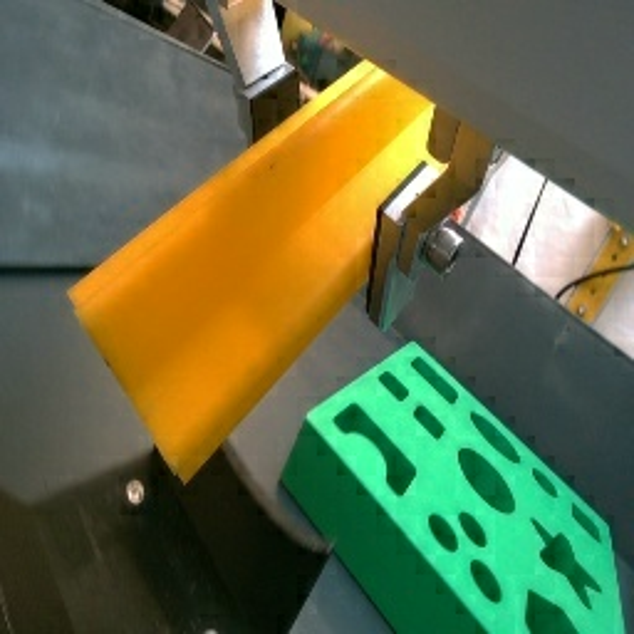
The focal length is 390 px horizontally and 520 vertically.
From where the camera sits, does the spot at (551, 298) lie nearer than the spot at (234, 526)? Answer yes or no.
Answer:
no
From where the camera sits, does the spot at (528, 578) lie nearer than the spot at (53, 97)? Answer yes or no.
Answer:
yes
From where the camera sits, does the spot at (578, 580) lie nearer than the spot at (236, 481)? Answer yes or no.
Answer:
no
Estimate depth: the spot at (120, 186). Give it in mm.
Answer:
377
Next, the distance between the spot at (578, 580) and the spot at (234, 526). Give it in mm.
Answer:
279
